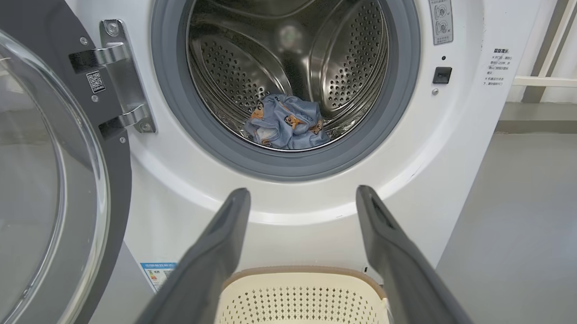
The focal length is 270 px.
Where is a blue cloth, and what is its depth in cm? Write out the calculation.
Location: (283, 126)
Edge pixels: (249, 117), (322, 127)
Span in pixels = sqrt((322 - 249)**2 + (127 - 117)**2) = 74 px
Actual span ~ 14.2 cm
Depth = focal length * actual span / span in pixels = 270 * 14.2 / 74 = 51.8 cm
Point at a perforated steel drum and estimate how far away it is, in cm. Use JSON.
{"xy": [287, 37], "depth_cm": 65.0}
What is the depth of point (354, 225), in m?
0.46
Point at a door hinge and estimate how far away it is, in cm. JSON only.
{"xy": [113, 57], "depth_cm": 28.6}
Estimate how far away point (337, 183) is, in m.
0.43
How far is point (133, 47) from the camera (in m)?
0.31
